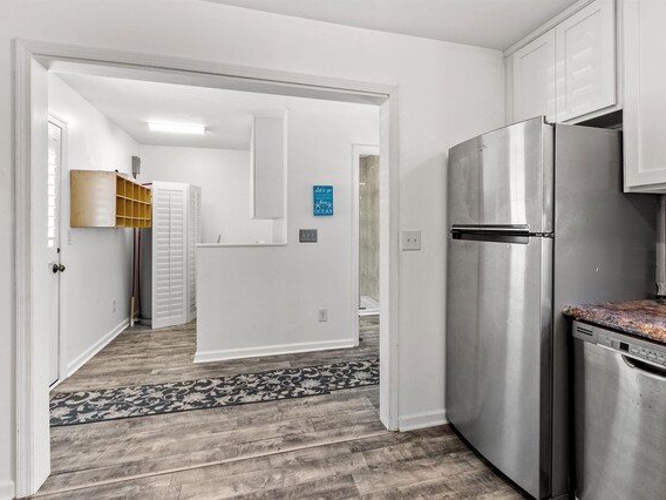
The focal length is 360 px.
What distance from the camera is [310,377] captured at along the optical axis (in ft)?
10.1

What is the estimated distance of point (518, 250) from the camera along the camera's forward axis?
5.49 feet

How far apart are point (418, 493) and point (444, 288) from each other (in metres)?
1.14

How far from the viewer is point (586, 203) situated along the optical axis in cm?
163

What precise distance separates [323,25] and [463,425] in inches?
97.2

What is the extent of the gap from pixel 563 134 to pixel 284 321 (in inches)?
114

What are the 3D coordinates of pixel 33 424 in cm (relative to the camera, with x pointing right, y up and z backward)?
(-142, -83, -174)

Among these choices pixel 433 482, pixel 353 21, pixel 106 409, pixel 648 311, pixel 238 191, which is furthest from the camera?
pixel 238 191

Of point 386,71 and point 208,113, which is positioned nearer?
point 386,71

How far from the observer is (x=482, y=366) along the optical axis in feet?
6.25

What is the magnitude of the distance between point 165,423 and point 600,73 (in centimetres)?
321

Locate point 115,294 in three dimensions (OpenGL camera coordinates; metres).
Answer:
(-2.61, -0.53, -4.39)

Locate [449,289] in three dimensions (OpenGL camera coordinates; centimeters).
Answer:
(74, -25, -225)

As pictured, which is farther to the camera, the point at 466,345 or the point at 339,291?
the point at 339,291

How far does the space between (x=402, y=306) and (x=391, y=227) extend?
0.50 metres

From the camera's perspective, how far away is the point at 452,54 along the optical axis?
2.31 metres

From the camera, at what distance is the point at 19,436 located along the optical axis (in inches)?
66.8

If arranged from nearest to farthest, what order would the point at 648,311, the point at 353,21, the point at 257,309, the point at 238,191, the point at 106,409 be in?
the point at 648,311 → the point at 353,21 → the point at 106,409 → the point at 257,309 → the point at 238,191

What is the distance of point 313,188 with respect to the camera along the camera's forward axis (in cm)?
377

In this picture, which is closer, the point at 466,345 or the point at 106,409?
the point at 466,345

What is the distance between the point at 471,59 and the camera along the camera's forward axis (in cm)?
235

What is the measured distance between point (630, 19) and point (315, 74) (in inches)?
60.5

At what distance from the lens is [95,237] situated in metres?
3.80
